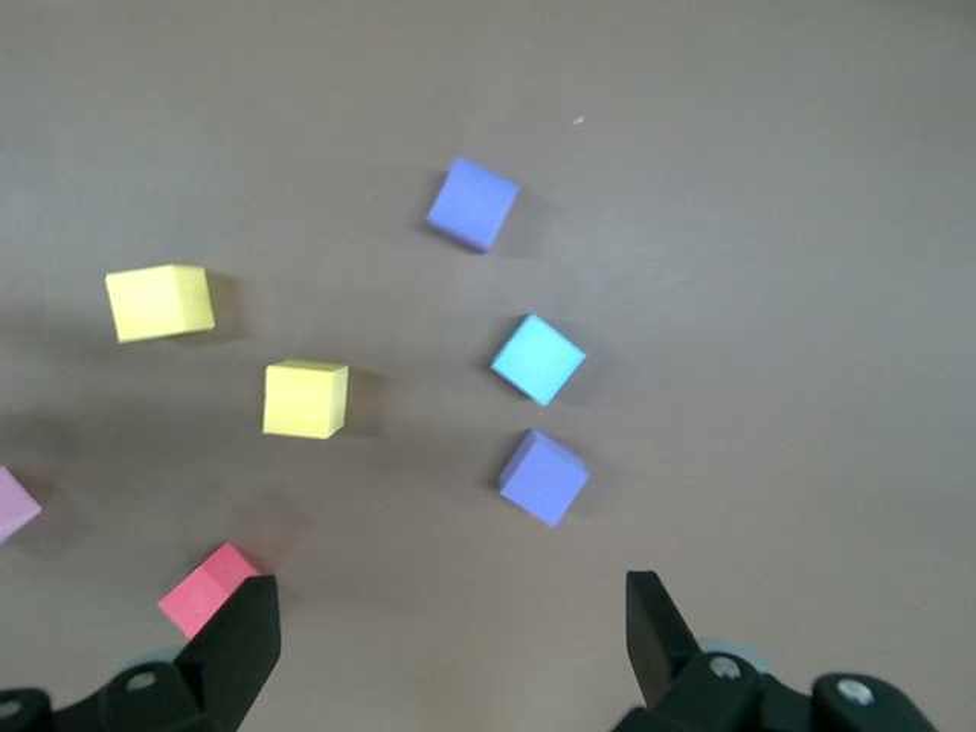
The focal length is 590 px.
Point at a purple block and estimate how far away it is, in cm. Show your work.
Pixel: (543, 476)
Edge pixels: (523, 509), (563, 447)
Apparent size = sqrt((563 - 523)^2 + (509 - 447)^2) = 74 px
Physical size ≈ 6.8 cm
Depth = focal length * physical size / apparent size = 590 * 6.8 / 74 = 54.2 cm
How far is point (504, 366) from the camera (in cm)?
53.5
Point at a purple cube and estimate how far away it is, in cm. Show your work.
Pixel: (473, 205)
Edge pixels: (456, 237), (488, 171)
Apparent size = sqrt((488 - 456)^2 + (237 - 171)^2) = 73 px
Physical size ≈ 6.3 cm
Depth = focal length * physical size / apparent size = 590 * 6.3 / 73 = 50.9 cm
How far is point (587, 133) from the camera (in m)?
0.564
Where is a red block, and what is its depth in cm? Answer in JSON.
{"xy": [211, 583], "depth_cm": 55.4}
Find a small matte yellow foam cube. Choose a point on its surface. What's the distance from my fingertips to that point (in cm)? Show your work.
Where the fingertips would meet: at (452, 583), depth ≈ 16.4 cm
Small matte yellow foam cube: at (302, 389), depth ≈ 53.4 cm
Ahead = object depth - fingertip depth = 53.4 - 16.4 = 37.0 cm
Right of the fingertips ≈ -16.0 cm
Down from the fingertips ≈ -4.0 cm
Total distance = sqrt(ahead^2 + right^2 + down^2) = sqrt(37.0^2 + (-16.0)^2 + (-4.0)^2) = 40.5 cm
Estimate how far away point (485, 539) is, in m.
0.610
